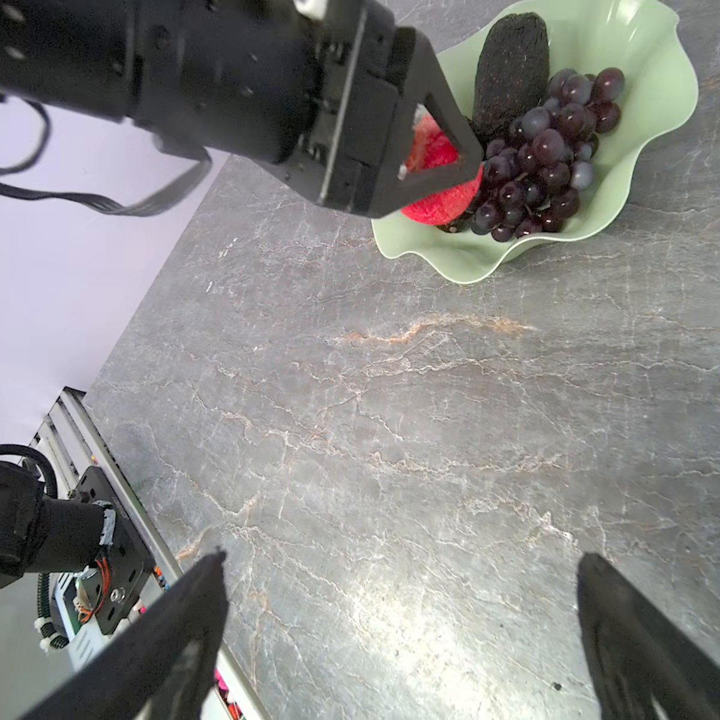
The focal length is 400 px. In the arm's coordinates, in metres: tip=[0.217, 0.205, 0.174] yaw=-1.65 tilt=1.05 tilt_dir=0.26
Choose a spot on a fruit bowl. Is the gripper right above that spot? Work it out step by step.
Fruit bowl: pixel (603, 33)
Spot straight below the gripper: (548, 576)
Offset right in the picture ≈ 0.105 m
Offset up in the picture ≈ 0.311 m
Picture right, in the arm's axes = (cos(yaw), sin(yaw)) = (cos(-1.65), sin(-1.65)) = (-0.079, -0.997)
Picture up, in the arm's axes = (-sin(yaw), cos(yaw)) = (0.997, -0.079)
Move = offset right * picture right + offset up * picture up = 0.105 * (-0.079, -0.997) + 0.311 * (0.997, -0.079) = (0.302, -0.129) m
Target = tip + move = (0.217, 0.205) + (0.302, -0.129) = (0.519, 0.076) m
Distance to move = sqrt(0.302^2 + (-0.129)^2) = 0.328 m
Lined up (within 0.02 m)? 0.328 >= 0.02, so no
